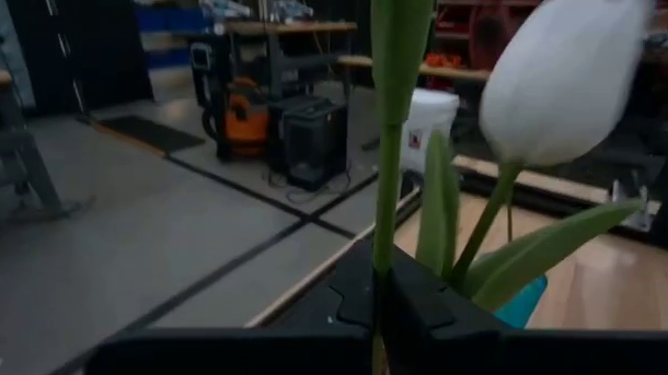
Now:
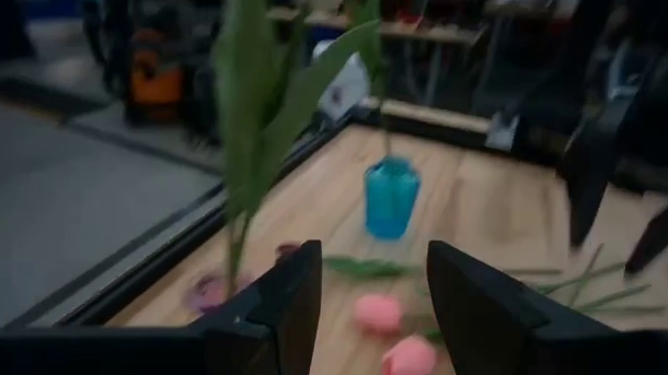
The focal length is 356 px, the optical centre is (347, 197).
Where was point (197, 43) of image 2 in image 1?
[285, 88]
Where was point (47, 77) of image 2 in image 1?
[159, 115]
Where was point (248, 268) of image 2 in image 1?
hidden
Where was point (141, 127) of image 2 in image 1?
[229, 163]
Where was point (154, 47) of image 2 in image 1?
[248, 92]
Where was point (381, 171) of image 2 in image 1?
hidden
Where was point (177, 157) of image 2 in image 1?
[258, 194]
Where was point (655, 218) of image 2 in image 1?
out of view
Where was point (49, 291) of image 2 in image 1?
[137, 315]
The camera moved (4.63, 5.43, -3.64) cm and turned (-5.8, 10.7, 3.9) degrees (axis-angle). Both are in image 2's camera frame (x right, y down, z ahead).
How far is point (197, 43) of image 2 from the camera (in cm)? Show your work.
Same point in image 1: (285, 88)
Lens distortion: small
Corrected for the turn = (285, 88) rotated by (5.8, -10.7, -3.9) degrees = (200, 47)
Shift in y = 47 − 43 = 4 px, too small to triangulate
Depth ≈ 317.9 cm
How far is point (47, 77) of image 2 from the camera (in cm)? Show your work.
Same point in image 1: (159, 115)
Lens distortion: small
Corrected for the turn = (159, 115) rotated by (5.8, -10.7, -3.9) degrees = (48, 80)
Shift in y = 80 − 77 = 3 px, too small to triangulate
Depth ≈ 352.4 cm
